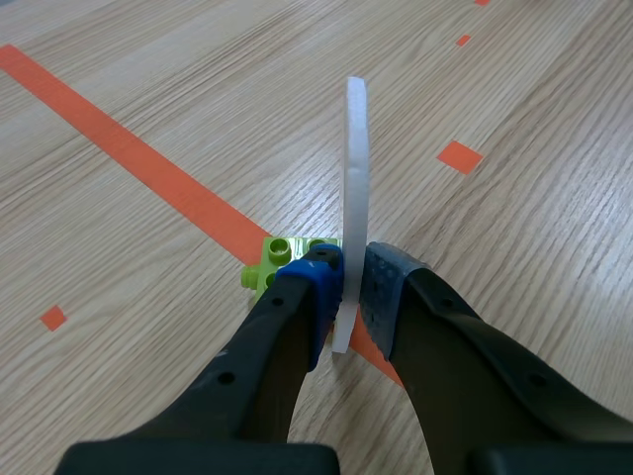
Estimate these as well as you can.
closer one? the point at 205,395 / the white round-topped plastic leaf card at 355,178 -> The point at 205,395
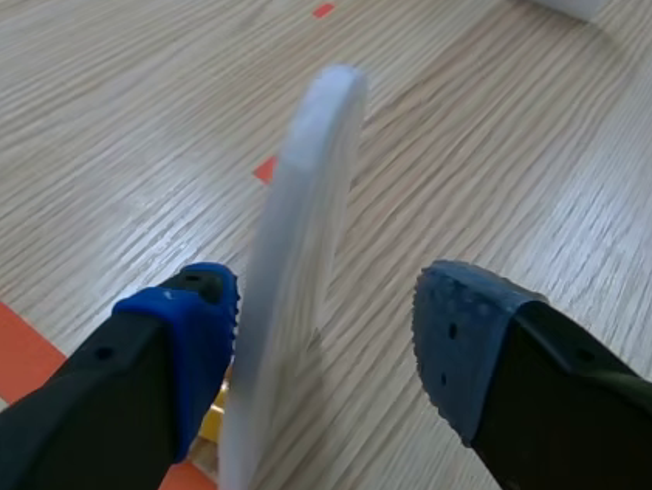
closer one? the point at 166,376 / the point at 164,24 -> The point at 166,376
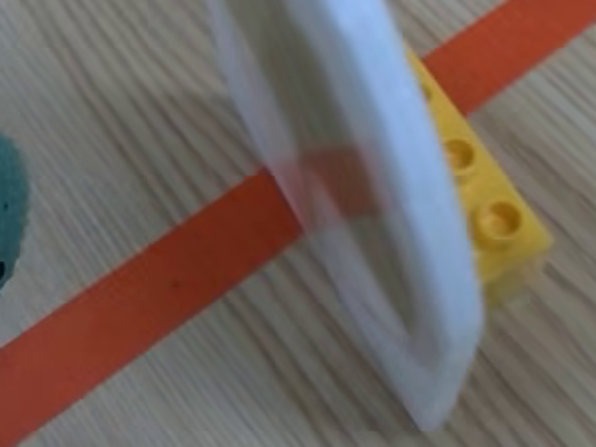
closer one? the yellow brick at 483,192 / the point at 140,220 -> The yellow brick at 483,192
